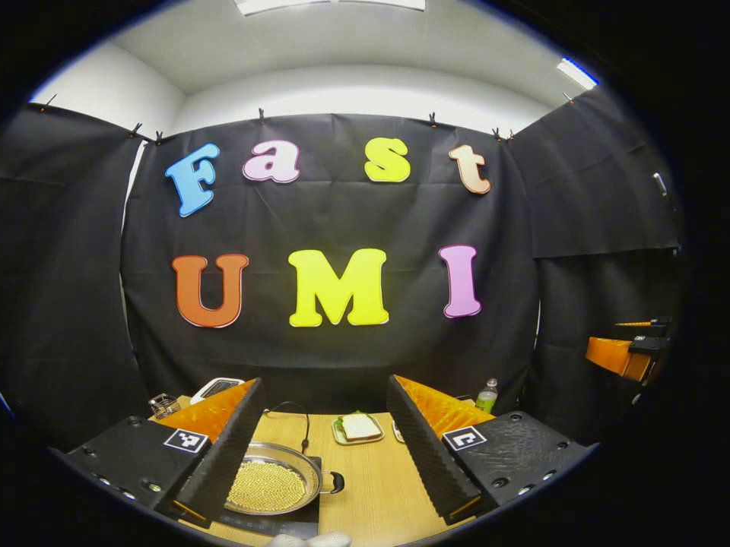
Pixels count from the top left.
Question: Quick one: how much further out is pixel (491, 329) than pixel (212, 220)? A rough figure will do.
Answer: 13 cm

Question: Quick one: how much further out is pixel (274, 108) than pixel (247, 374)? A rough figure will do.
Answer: 14 cm

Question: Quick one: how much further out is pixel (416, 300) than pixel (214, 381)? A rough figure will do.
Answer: 25 cm

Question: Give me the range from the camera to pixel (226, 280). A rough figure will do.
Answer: 72 cm

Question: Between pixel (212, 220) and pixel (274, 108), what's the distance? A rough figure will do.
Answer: 70 cm

